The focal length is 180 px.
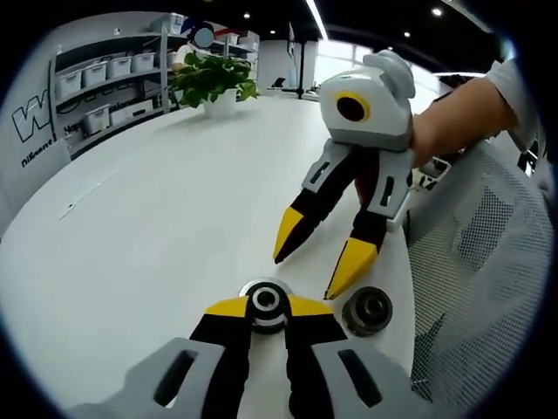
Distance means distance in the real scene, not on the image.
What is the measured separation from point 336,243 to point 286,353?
12.7cm

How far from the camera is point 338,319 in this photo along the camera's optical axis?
12.9 cm

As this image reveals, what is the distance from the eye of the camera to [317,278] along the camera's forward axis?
0.159 meters

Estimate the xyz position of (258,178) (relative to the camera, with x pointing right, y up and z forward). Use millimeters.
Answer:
(-27, 55, 289)

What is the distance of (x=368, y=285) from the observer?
0.502ft

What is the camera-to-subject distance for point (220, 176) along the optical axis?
11.44 inches

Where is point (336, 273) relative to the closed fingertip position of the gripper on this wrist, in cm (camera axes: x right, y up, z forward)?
(3.8, 1.8, 0.0)

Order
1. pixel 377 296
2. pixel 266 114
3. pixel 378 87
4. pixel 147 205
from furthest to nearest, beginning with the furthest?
1. pixel 266 114
2. pixel 147 205
3. pixel 377 296
4. pixel 378 87

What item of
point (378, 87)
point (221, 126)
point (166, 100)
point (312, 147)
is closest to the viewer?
point (378, 87)

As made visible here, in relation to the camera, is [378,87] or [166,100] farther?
[166,100]

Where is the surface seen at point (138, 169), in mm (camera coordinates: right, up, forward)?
(-301, 95, 315)

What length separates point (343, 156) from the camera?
15.4 centimetres

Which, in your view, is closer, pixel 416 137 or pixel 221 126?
pixel 416 137

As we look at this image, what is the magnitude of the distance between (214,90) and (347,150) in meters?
0.643

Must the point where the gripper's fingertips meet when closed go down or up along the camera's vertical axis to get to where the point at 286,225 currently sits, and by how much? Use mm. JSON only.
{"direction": "up", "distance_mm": 48}

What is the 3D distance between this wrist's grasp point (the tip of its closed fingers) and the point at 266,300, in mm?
16

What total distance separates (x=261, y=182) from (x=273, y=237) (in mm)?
112

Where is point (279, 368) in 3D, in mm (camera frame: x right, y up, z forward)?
(3, -111, 97)

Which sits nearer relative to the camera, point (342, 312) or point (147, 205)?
point (342, 312)

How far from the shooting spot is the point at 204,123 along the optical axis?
0.602m

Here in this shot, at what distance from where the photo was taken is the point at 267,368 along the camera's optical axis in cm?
9.7

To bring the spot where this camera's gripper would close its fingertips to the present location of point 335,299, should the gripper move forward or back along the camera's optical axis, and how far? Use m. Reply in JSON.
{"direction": "forward", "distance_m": 0.027}

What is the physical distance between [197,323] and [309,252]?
12.6 cm

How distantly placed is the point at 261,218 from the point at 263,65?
18.545ft

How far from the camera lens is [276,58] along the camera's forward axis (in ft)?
12.440

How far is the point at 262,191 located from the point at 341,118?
15.9 cm

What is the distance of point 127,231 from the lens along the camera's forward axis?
184mm
